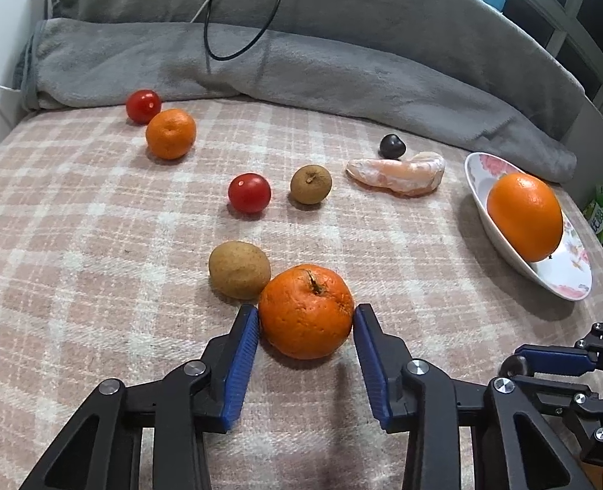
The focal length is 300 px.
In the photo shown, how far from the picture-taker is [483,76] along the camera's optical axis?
0.297 metres

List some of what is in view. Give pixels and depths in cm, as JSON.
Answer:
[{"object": "folded grey blanket", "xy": [312, 61], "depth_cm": 24.3}, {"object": "longan", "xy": [310, 184], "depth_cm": 17.7}, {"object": "plate", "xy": [551, 272], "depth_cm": 20.1}, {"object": "small mandarin", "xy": [170, 133], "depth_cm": 17.3}, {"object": "brown kiwi", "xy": [239, 270], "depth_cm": 12.6}, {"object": "stemmed mandarin", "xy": [307, 310], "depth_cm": 10.7}]

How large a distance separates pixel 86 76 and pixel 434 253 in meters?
0.349

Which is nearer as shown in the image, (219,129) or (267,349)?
(267,349)

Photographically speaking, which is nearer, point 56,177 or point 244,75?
point 56,177

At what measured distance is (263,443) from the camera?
98 millimetres

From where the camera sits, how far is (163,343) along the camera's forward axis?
114 mm

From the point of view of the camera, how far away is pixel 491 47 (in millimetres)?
260

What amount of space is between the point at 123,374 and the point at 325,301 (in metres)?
0.092

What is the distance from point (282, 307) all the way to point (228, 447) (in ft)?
0.205

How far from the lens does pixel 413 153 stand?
10.89 inches

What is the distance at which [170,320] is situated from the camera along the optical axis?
0.121 meters

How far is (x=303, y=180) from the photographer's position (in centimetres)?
17.7

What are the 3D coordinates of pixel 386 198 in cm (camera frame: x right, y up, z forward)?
(6.4, 3.5, 21.7)

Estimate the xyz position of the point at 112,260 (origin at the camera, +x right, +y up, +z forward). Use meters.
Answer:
(-0.098, -0.009, 0.131)

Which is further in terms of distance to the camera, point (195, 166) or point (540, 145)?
point (540, 145)

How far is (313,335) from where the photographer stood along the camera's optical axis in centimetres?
10.7
